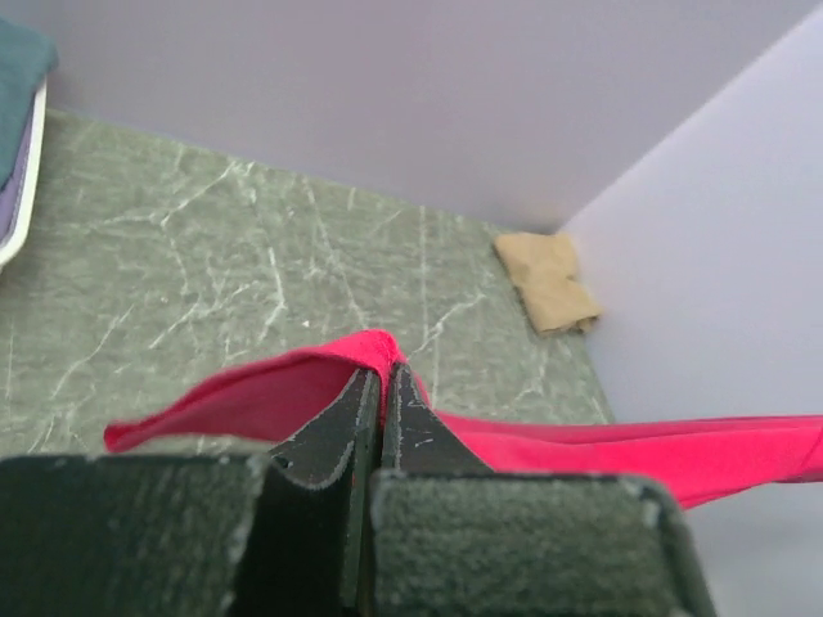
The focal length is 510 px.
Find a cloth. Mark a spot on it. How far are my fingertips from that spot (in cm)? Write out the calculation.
Where the fingertips would meet: at (389, 371), depth ≈ 14.9 cm
Cloth: at (542, 262), depth ≈ 101.7 cm
Ahead = object depth − fingertip depth = 101.7 − 14.9 = 86.8 cm
Right of the fingertips ≈ 27.3 cm
Down from the fingertips ≈ -11.6 cm
Total distance = √(ahead² + right² + down²) = √(86.8² + 27.3² + (-11.6)²) = 91.7 cm
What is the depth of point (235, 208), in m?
0.72
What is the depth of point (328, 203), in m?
0.83
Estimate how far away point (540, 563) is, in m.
0.03
